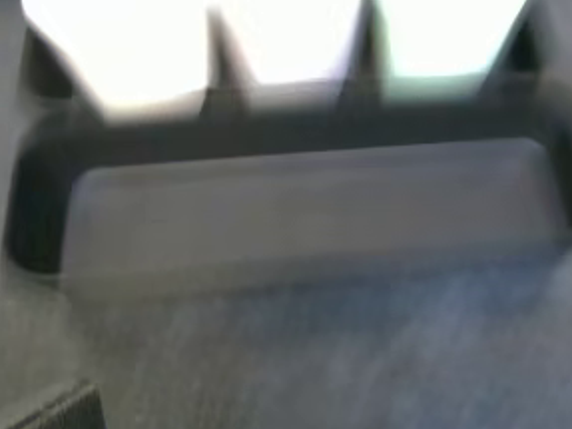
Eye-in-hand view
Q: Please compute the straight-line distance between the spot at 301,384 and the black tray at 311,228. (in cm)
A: I'd say 7.9 cm.
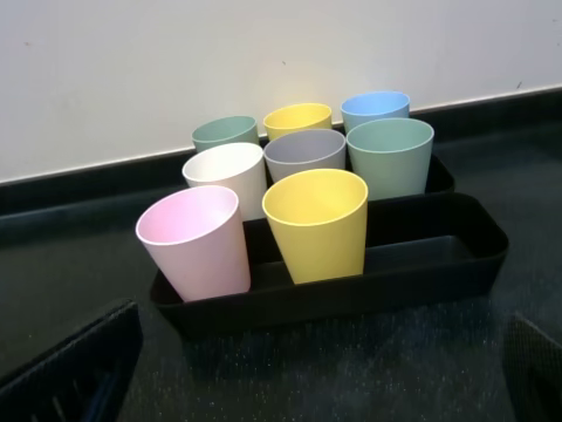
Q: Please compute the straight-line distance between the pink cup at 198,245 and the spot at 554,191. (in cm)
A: I'd say 35.7 cm.
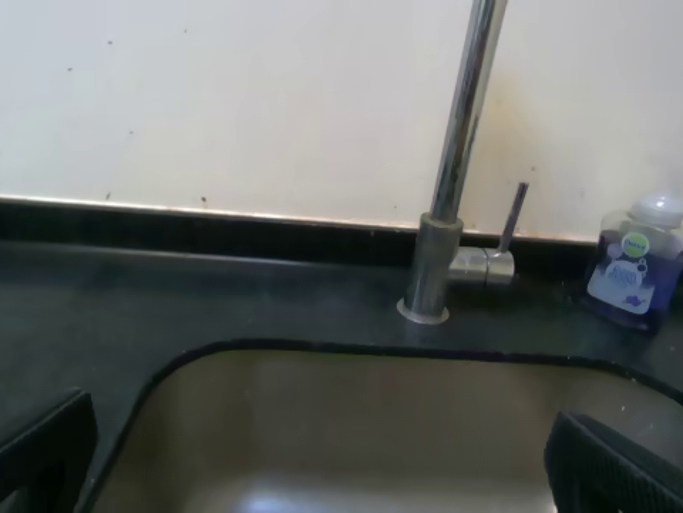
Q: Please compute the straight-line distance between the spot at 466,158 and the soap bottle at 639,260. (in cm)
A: I'd say 20.7 cm.
